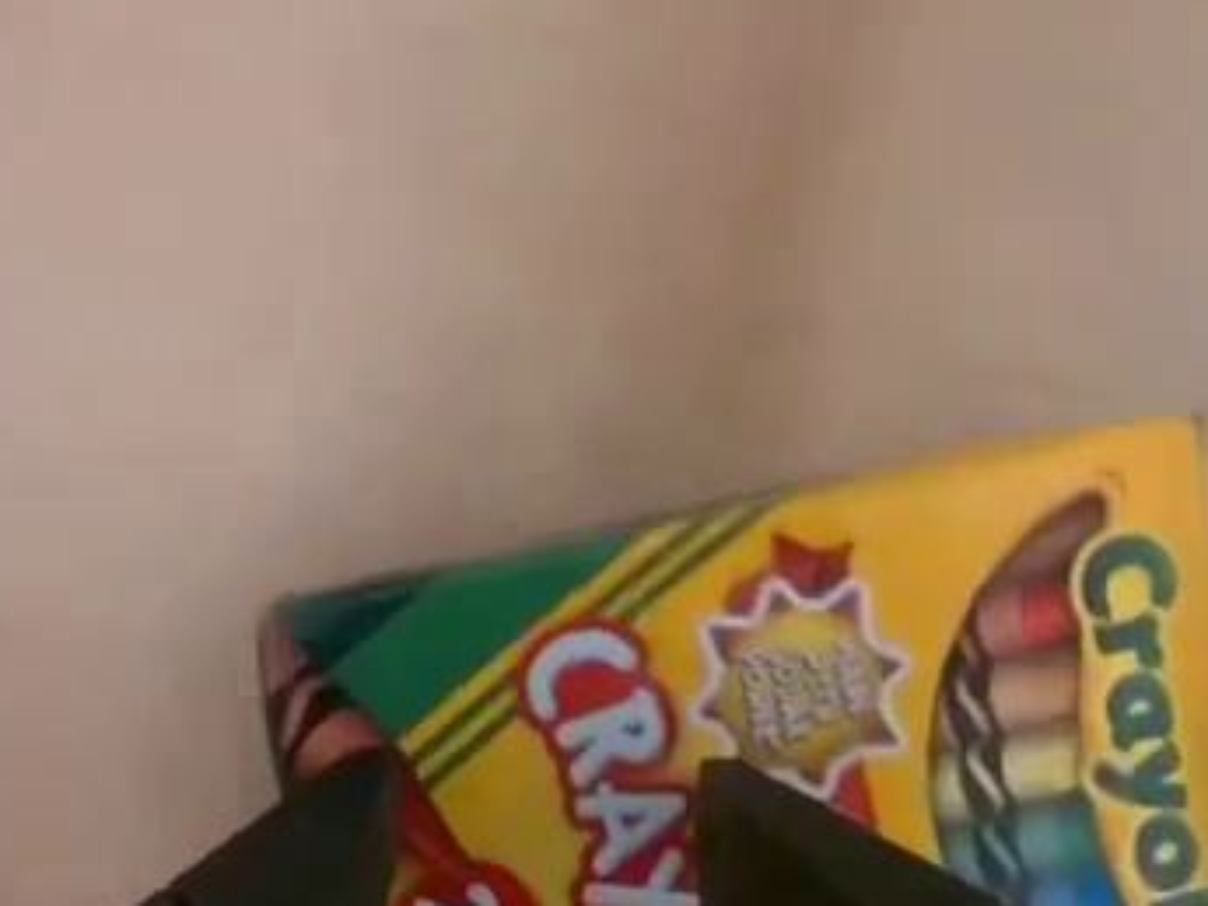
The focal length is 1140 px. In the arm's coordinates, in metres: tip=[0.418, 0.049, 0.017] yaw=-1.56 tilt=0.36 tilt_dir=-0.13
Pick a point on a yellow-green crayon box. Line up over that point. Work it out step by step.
Yellow-green crayon box: pixel (866, 582)
Spot straight below the gripper: (566, 799)
Error right in the image ≈ 0.030 m
Error up in the image ≈ 0.021 m
Image right, in the arm's axes = (cos(yaw), sin(yaw)) = (cos(-1.56), sin(-1.56)) = (0.011, -1.000)
Image up, in the arm's axes = (-sin(yaw), cos(yaw)) = (1.000, 0.011)
Move = error right * image right + error up * image up = 0.030 * (0.011, -1.000) + 0.021 * (1.000, 0.011) = (0.021, -0.030) m
New position = tip + move = (0.418, 0.049) + (0.021, -0.030) = (0.439, 0.019) m
Length of the move = sqrt(0.021^2 + (-0.030)^2) = 0.037 m
Lined up to begin with (within 0.02 m)? 0.037 >= 0.02, so no
